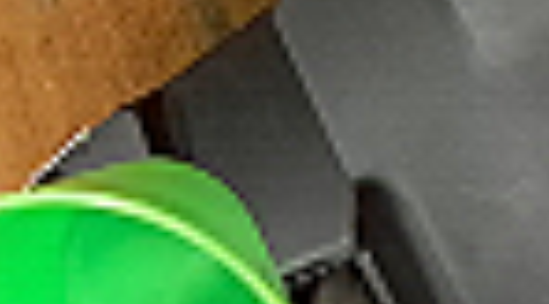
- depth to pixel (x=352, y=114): 555 millimeters
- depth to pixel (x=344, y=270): 517 millimeters
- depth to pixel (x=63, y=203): 136 millimeters
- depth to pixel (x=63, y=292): 174 millimeters
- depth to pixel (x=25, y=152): 1169 millimeters
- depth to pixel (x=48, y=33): 1103 millimeters
